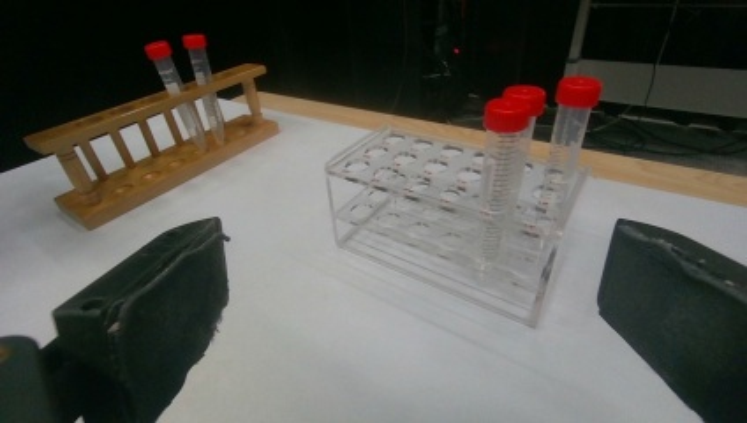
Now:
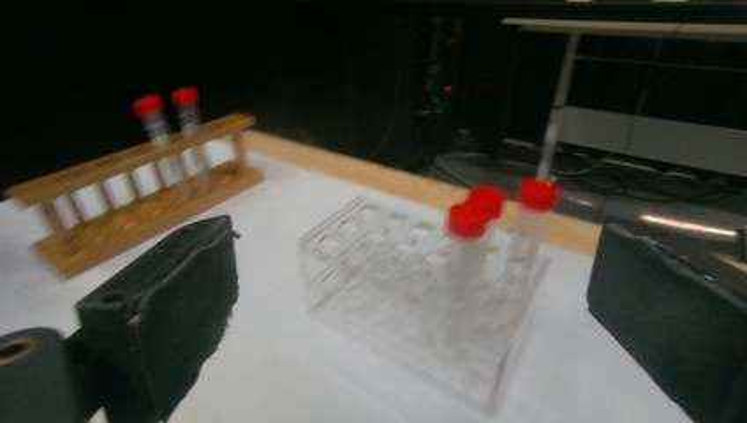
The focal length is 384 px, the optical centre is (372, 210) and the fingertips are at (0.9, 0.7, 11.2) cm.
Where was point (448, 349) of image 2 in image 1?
[487, 264]
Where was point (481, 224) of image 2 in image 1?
[523, 116]
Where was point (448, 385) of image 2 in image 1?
[487, 302]
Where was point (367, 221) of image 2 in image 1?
[394, 145]
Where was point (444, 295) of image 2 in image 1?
[482, 203]
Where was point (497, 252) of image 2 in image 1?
[535, 165]
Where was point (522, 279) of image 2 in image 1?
[562, 187]
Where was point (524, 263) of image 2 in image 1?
[562, 175]
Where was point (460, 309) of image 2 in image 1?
[498, 220]
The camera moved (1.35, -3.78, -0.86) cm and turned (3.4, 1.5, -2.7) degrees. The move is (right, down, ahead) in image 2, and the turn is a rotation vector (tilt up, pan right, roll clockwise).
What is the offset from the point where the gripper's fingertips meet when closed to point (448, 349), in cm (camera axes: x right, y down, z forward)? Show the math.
Match in image 1: (487, 264)
Lens distortion: small
With the camera's turn undone = (487, 264) rotated by (-3.4, -1.5, 2.7) degrees = (474, 292)
Parallax in y = 292 − 349 = -57 px
Pixels from centre = 292 − 210 = 82 px
Depth = (focal length × move down − pixels from centre × move ahead) / parallax = (384 × (-3.78) − 82 × (-0.86)) / (-57) = (-1451.52 − (-70.52)) / (-57) = -1381 / (-57) = 24.2 cm
Right of the camera = (x − centre x) × depth / focal length = (448 − 372) × 24.2 / 384 = 4.8 cm
Down from the camera = (y − centre y) × depth / focal length = (349 − 210) × 24.2 / 384 = 8.8 cm
Offset = (right, down, depth) − fingertips = (4.8, 8.8, 24.2) − (0.9, 0.7, 11.2) = (3.9, 8.1, 13.0) cm
Is that point where the fingertips would close? no
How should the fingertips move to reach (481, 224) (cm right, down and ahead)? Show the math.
Match in image 1: (523, 116)
Lens distortion: small
With the camera's turn undone = (523, 116) rotated by (-3.4, -1.5, 2.7) degrees = (513, 147)
Parallax in y = 147 − 224 = -77 px
Pixels from centre = 147 − 210 = -63 px
Depth = (focal length × move down − pixels from centre × move ahead) / parallax = (384 × (-3.78) − (-63) × (-0.86)) / (-77) = (-1451.52 − 54.18) / (-77) = -1505.7 / (-77) = 19.6 cm
Right of the camera = (x − centre x) × depth / focal length = (481 − 372) × 19.6 / 384 = 5.6 cm
Down from the camera = (y − centre y) × depth / focal length = (224 − 210) × 19.6 / 384 = 0.7 cm
Offset = (right, down, depth) − fingertips = (5.6, 0.7, 19.6) − (0.9, 0.7, 11.2) = (4.7, 0.0, 8.4) cm
Is that point where the fingertips would close? no
